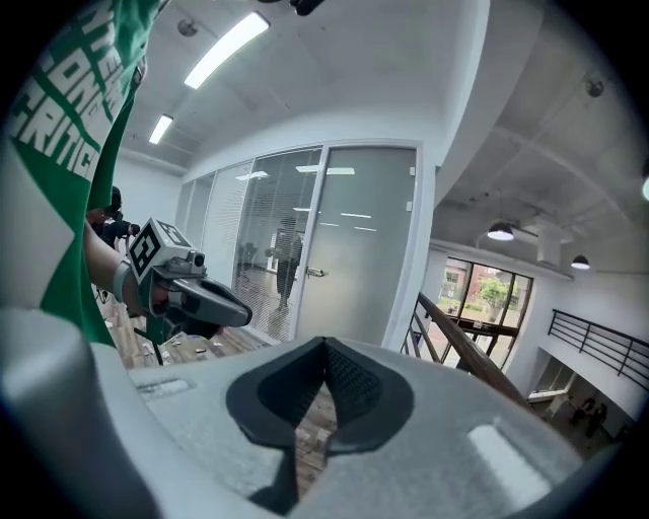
**Let me check the distance from the surface at column 278, row 328 to the surface at column 302, row 167. Report lengths in feet. A rough figure will do.**
My estimate is 6 ft.

**Along the viewing direction, how far away is the surface at column 278, row 328 (feet)? A rough figure will do.**
Maybe 5 ft.

**Could you figure out which of the surface at column 307, row 315 and the surface at column 425, row 168 is farther away?**
That's the surface at column 307, row 315.

**i need the depth for the surface at column 302, row 167
Report lengths in feet. A rough figure will do.**
The surface at column 302, row 167 sits about 5 ft away.

**Need the closer of the surface at column 385, row 170 and the surface at column 250, row 180 to the camera.**
The surface at column 385, row 170, by the look of it.

**What's the straight distance from the surface at column 385, row 170 over to the surface at column 307, row 315 (feet)? A rough figure will do.**
Approximately 5 ft.

**How far away does the surface at column 424, row 351 sit from the point where this was shot (feet)? A rough figure will do.**
Estimated at 11 ft.

**The surface at column 424, row 351 and the surface at column 250, row 180: distance (feet)? A rough figure will do.**
About 18 ft, straight-line.

